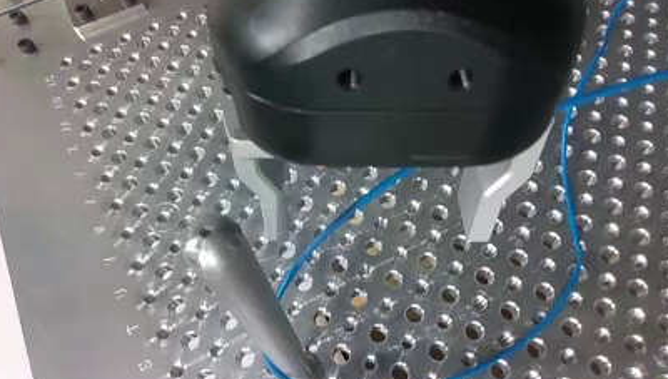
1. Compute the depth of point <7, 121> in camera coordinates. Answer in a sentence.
The distance from the camera to point <7, 121> comes out to 31.4 cm.
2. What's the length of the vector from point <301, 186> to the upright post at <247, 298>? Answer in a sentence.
The distance from point <301, 186> to the upright post at <247, 298> is 16.8 cm.
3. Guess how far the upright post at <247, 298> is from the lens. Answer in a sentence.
Measured from the camera, the upright post at <247, 298> is 11.4 cm away.
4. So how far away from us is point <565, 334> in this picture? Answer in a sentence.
By my estimate, point <565, 334> is 23.3 cm from the camera.
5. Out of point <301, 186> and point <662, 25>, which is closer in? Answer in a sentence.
Of point <301, 186> and point <662, 25>, the one in front from the camera's view is point <301, 186>.
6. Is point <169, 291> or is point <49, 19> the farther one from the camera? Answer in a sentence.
Checking point <169, 291> against point <49, 19>, the farther from the camera turns out to be point <49, 19>.
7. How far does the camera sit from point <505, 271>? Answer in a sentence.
From the viewpoint of this photo, point <505, 271> is 25.0 cm away.
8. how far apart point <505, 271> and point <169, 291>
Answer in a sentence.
The 3D distance between point <505, 271> and point <169, 291> comes to 16.8 cm.
